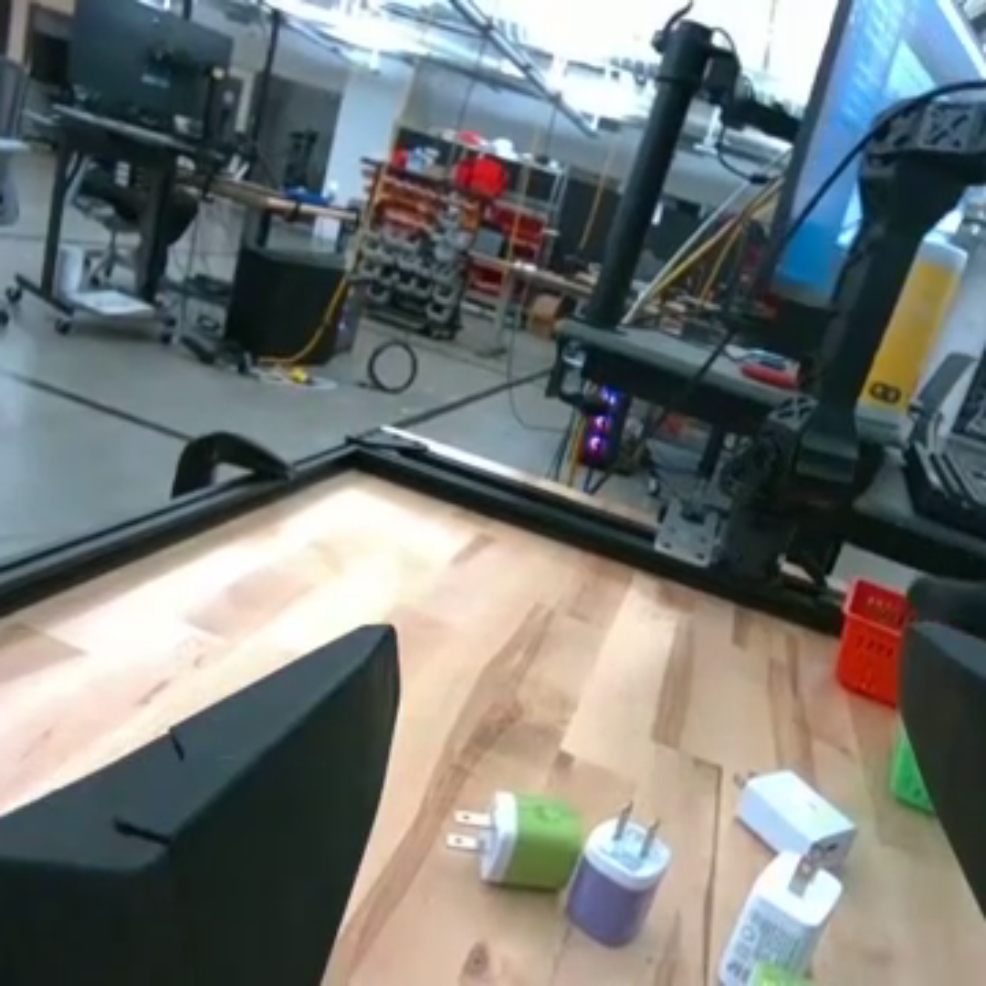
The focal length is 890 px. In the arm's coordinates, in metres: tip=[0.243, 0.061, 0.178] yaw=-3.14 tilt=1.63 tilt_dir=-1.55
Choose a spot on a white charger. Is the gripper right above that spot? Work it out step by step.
White charger: at (801, 825)
Spot straight below the gripper: below the picture
Gap right in the picture ≈ 0.149 m
Gap up in the picture ≈ 0.259 m
Picture right, in the arm's axes = (cos(yaw), sin(yaw)) = (cos(-3.14), sin(-3.14)) = (-1.000, -0.002)
Picture up, in the arm's axes = (-sin(yaw), cos(yaw)) = (0.002, -1.000)
Move = gap right × picture right + gap up × picture up = 0.149 × (-1.000, -0.002) + 0.259 × (0.002, -1.000) = (-0.148, -0.259) m
Goal = tip + move = (0.243, 0.061) + (-0.148, -0.259) = (0.095, -0.198) m
Distance to move = √((-0.148)² + (-0.259)²) = 0.298 m
Lined up (within 0.02 m)? 0.298 ≥ 0.02, so no
